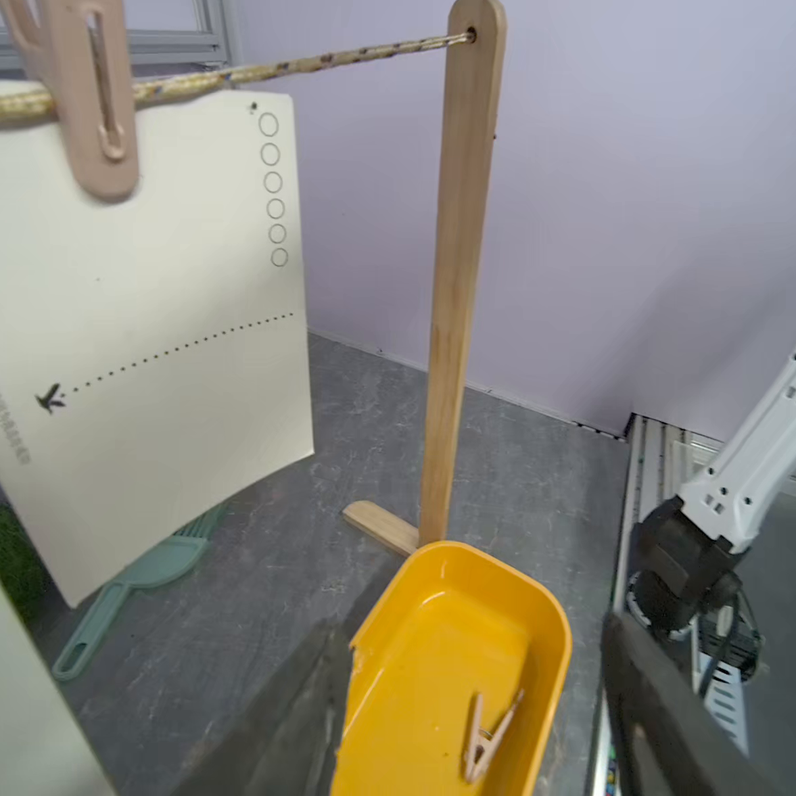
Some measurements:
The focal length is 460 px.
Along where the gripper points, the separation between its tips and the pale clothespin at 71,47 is 5.8 cm.
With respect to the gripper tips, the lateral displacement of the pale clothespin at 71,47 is 8.7 cm to the left.
